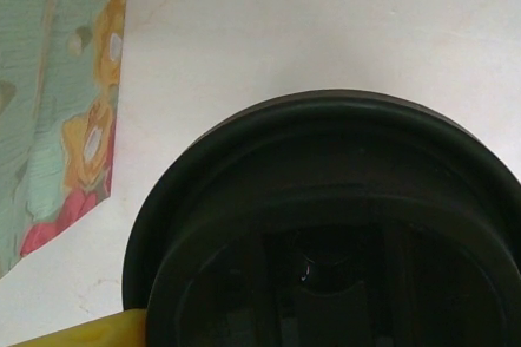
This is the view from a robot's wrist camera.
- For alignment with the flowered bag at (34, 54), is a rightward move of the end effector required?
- No
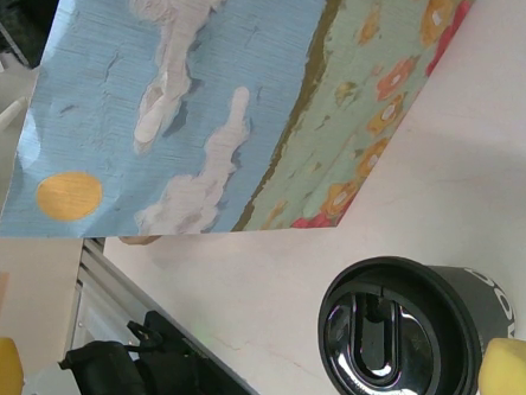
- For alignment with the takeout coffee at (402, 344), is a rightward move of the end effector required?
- Yes
